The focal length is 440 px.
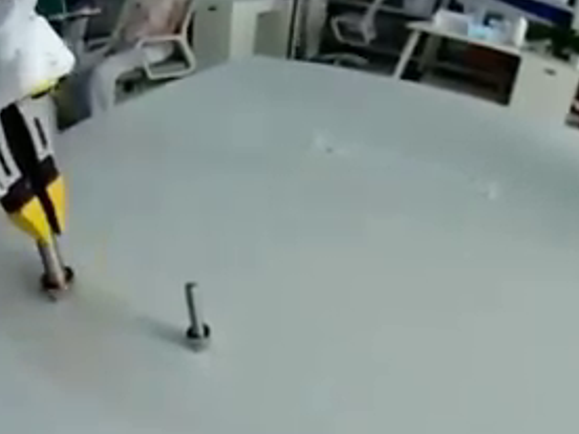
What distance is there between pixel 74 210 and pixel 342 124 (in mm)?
487

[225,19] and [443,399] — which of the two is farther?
[225,19]

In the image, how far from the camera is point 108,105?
87.01 inches

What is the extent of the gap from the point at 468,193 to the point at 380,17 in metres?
5.20

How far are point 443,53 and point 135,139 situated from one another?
4.54m

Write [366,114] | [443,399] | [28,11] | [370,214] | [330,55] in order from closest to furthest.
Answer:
[28,11] < [443,399] < [370,214] < [366,114] < [330,55]

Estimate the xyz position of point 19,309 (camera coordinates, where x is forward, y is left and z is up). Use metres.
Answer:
(0.364, 0.267, -0.078)

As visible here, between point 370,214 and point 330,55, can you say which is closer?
point 370,214

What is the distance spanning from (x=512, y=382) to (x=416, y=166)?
408 mm

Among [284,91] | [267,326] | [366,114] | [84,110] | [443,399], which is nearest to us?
[443,399]

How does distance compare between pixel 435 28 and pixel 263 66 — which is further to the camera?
pixel 435 28

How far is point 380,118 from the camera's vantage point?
2.768 feet

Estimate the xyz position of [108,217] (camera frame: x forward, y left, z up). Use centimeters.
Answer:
(50.2, 22.0, 0.5)

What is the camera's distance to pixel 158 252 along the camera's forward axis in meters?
0.45

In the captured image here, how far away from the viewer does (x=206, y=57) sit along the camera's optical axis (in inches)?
143.93

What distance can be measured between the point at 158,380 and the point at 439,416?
0.21m

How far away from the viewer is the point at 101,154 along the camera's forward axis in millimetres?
660

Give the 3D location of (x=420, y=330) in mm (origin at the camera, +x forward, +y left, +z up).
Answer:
(361, -113, -98)

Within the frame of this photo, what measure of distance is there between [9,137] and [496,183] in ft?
2.10

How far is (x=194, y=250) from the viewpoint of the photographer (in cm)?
45.1

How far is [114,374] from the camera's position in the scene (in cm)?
31.1

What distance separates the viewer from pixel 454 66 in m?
4.43

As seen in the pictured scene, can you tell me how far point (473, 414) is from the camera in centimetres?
28.4
